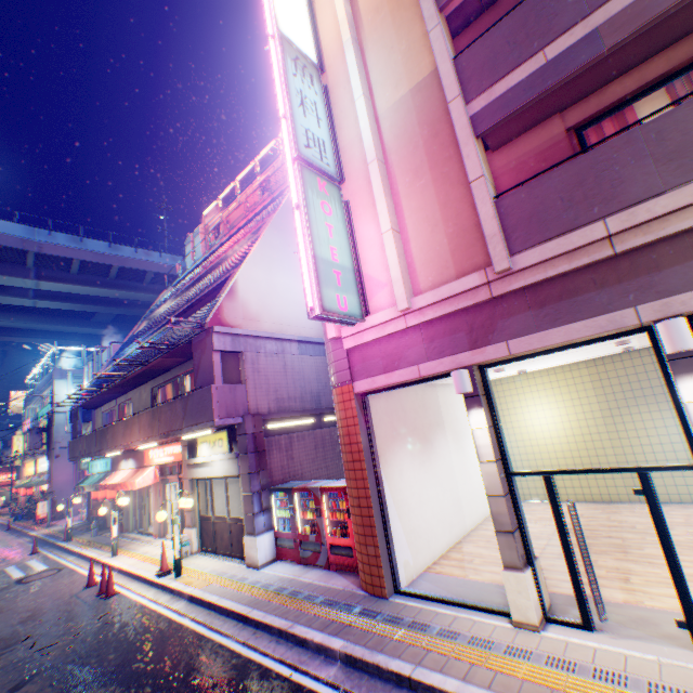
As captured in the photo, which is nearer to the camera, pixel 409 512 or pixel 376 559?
pixel 376 559

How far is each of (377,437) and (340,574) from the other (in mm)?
3639

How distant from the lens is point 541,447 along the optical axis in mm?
12031

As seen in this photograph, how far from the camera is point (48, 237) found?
34.4 metres

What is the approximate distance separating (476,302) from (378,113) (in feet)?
17.3

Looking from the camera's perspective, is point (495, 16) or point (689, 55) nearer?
point (689, 55)

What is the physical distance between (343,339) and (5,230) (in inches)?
1615

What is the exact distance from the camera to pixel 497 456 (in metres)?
6.09

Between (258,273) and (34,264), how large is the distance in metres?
36.3

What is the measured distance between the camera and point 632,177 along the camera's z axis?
4805mm

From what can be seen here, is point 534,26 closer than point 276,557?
Yes

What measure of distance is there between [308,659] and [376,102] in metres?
11.4

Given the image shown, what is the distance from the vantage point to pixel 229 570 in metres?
10.2

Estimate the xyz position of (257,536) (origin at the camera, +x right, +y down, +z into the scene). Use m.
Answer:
(-2.61, 5.56, 10.13)

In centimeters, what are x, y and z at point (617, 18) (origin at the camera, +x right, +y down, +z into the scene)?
(394, -476, 504)

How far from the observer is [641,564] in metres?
6.80

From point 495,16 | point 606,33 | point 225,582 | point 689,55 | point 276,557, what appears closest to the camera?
point 606,33

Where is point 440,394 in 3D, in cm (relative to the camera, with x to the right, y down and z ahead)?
(305, 157, 1127)

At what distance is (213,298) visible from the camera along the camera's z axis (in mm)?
16562

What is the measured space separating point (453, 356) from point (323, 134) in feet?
20.1

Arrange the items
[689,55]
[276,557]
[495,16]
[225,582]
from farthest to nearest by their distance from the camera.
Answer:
1. [276,557]
2. [225,582]
3. [495,16]
4. [689,55]

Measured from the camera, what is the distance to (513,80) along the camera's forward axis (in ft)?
19.5

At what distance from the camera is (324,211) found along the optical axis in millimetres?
7492
